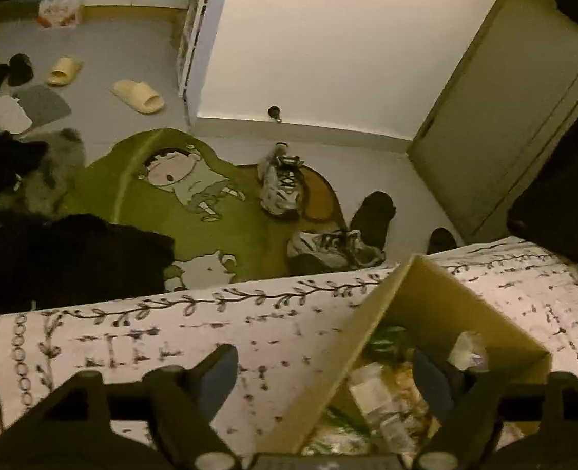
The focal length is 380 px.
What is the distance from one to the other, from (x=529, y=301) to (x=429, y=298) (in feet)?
0.757

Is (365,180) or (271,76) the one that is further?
(365,180)

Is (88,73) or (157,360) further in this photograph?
(88,73)

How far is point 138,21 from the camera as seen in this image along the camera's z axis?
1771 mm

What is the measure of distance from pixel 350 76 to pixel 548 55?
2.279 ft

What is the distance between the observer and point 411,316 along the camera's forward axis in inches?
12.49

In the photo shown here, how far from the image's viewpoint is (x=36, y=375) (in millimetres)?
224

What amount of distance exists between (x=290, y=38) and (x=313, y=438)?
1.126m

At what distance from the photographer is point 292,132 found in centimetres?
134.0

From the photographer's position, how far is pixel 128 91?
1.226 metres

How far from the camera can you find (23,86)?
115.6cm

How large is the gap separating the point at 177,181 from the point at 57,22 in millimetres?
1429

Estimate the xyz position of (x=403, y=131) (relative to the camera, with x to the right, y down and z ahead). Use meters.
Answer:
(0.469, -0.440, 1.509)

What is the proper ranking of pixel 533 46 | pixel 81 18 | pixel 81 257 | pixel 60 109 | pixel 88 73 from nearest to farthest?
pixel 81 257 → pixel 533 46 → pixel 60 109 → pixel 88 73 → pixel 81 18

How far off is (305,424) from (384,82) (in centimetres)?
133.6

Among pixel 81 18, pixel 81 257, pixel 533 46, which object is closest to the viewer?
pixel 81 257

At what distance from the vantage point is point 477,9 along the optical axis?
110.0cm

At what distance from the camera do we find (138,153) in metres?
1.085

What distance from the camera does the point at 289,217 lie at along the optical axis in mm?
1067

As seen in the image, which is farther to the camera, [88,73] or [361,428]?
[88,73]

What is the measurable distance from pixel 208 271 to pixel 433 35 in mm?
1102

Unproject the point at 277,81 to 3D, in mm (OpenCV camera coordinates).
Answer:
(-44, -506, 1191)

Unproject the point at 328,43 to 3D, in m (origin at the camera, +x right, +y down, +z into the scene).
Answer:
(0.114, -0.620, 1.123)
